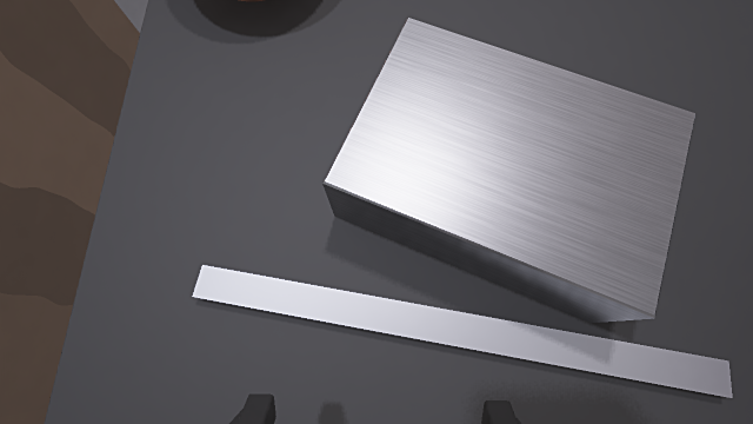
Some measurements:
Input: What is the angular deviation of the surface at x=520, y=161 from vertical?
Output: approx. 90°
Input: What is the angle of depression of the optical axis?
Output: approx. 72°
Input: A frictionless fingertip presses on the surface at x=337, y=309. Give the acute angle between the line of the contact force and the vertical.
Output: approx. 0°
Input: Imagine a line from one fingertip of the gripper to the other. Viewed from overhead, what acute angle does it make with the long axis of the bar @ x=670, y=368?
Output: approx. 9°
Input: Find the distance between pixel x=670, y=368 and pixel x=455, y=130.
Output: approx. 12 centimeters
